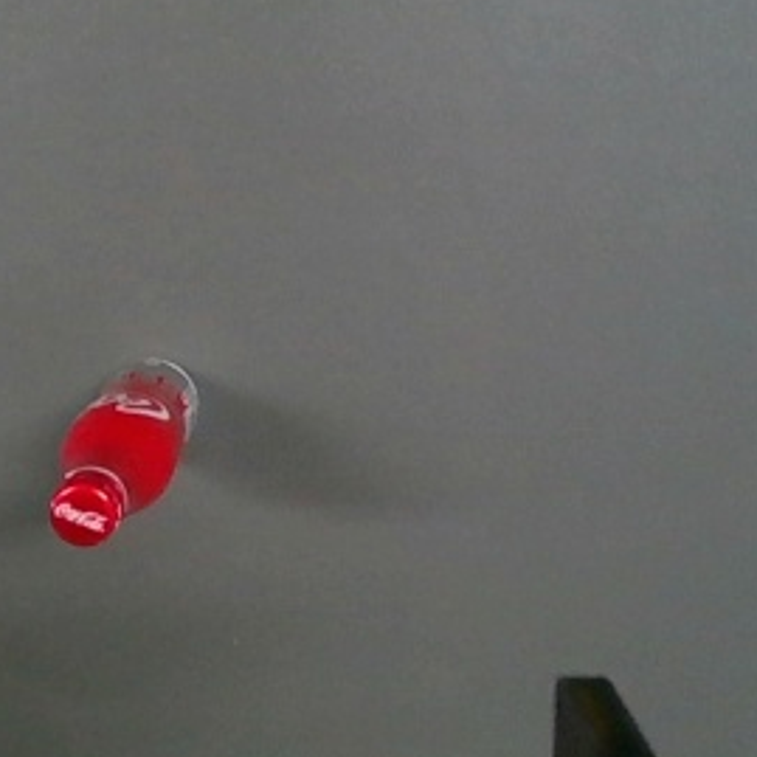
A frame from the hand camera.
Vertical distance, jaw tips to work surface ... 44.7 cm
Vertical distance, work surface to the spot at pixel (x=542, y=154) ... 0.0 cm
